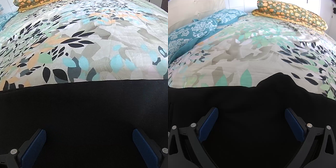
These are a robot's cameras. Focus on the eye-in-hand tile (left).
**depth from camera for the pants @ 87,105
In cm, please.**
11.9cm

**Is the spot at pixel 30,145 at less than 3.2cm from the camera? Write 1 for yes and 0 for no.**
0

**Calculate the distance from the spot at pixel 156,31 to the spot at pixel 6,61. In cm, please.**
46.3cm

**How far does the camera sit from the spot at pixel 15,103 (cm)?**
13.8cm

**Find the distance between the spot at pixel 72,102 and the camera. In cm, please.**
12.4cm

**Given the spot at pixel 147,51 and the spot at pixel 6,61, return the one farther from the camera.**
The spot at pixel 6,61

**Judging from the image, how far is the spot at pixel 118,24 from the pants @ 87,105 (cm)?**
25.0cm

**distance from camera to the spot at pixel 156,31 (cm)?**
22.2cm

